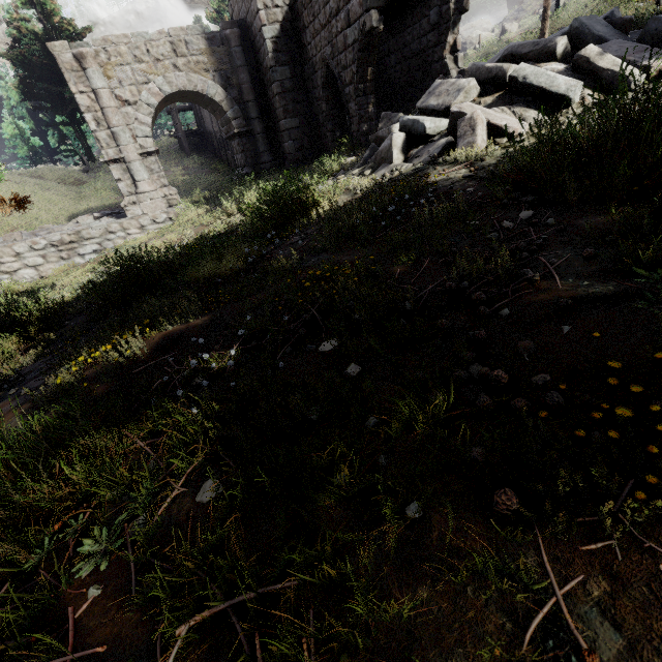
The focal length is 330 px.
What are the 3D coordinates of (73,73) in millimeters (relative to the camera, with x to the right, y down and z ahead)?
(-9567, -9567, 12320)

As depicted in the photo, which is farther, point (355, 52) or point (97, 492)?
point (355, 52)

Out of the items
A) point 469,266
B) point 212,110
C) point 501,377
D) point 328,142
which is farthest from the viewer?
point 212,110

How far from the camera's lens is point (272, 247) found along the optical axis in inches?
187

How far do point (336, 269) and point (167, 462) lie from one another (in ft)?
6.82

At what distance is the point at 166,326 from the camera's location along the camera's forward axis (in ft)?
11.3

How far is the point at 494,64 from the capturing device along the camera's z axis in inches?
239

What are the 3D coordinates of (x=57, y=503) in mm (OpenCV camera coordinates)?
(-1462, 920, 1769)

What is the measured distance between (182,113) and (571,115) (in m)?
77.8

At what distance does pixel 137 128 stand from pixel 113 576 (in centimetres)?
1687

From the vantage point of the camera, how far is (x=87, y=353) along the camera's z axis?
3502mm

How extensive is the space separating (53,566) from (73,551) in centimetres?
10

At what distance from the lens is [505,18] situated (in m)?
60.5

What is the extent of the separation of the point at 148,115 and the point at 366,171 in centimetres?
1185

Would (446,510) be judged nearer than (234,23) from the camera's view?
Yes

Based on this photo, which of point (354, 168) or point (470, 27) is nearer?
point (354, 168)

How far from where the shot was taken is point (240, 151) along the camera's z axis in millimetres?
16016

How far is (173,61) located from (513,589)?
18.3m

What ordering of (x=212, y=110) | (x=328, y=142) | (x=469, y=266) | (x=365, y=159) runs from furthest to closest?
(x=212, y=110), (x=328, y=142), (x=365, y=159), (x=469, y=266)

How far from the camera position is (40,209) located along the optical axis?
758 inches

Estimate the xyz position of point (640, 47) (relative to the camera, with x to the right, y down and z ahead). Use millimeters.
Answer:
(4925, -4514, 5262)

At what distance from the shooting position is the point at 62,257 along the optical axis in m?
13.4

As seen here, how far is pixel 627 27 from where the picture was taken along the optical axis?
231 inches
